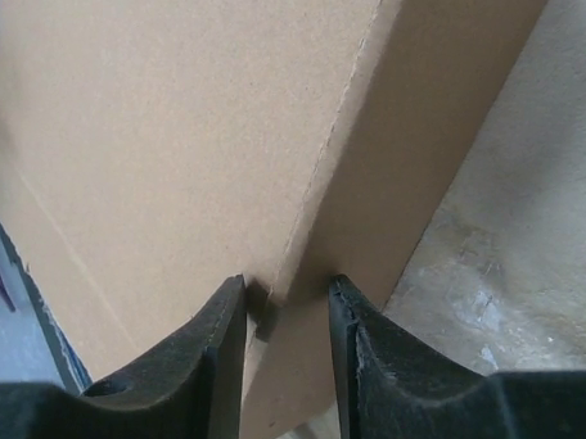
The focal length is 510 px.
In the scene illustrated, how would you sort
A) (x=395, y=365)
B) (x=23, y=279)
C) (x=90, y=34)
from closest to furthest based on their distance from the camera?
(x=395, y=365)
(x=90, y=34)
(x=23, y=279)

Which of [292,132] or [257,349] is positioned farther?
[257,349]

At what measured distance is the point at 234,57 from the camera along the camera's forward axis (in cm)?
13.2

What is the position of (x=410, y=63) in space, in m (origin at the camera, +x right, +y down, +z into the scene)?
(0.026, -0.034, 0.111)

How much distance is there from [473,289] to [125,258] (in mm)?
128

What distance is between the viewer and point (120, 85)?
7.10 inches

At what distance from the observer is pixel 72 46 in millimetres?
208

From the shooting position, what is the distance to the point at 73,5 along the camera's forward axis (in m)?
0.203

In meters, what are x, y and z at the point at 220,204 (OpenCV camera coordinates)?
(-0.021, -0.004, 0.145)

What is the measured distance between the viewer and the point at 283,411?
7.09 inches

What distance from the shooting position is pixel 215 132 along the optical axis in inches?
5.61

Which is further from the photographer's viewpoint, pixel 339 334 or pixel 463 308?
pixel 463 308

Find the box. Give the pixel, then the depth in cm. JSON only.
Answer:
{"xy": [174, 84], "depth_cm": 15.5}

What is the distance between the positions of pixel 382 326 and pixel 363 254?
0.165ft

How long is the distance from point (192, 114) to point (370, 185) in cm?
5.8

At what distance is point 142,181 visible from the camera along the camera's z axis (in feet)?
0.584

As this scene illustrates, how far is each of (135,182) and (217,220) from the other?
0.051 m

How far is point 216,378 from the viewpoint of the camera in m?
0.077
